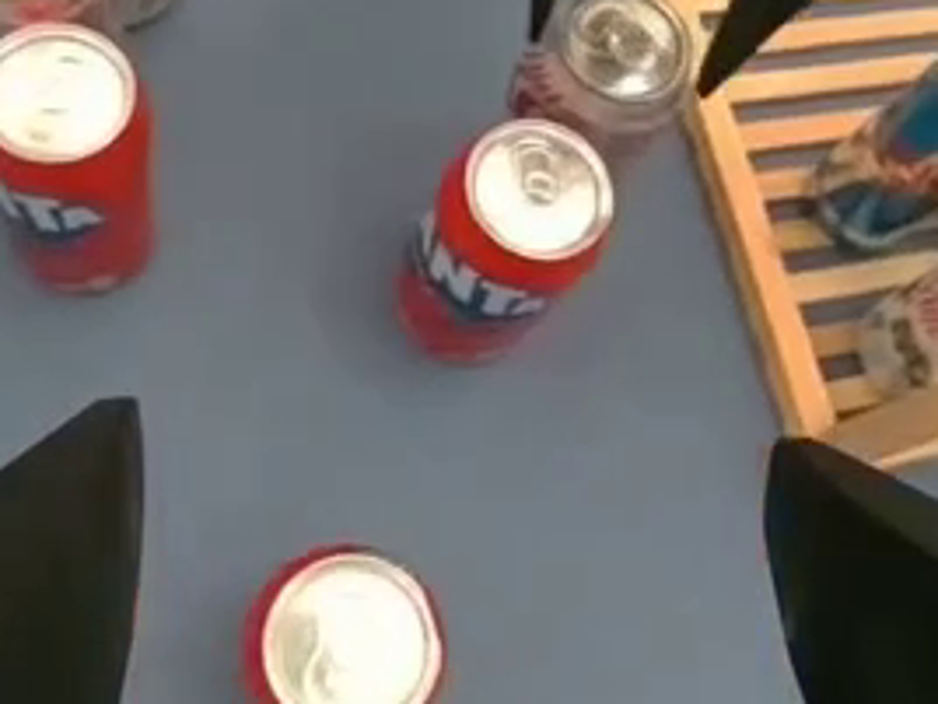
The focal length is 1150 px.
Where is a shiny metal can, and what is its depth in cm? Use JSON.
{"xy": [344, 625], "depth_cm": 34.5}
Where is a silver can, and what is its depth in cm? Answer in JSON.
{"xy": [600, 78], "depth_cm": 42.4}
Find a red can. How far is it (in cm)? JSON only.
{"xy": [64, 117], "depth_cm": 38.7}
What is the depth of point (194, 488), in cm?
46.9
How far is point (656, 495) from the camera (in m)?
0.500
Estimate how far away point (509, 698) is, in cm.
46.1
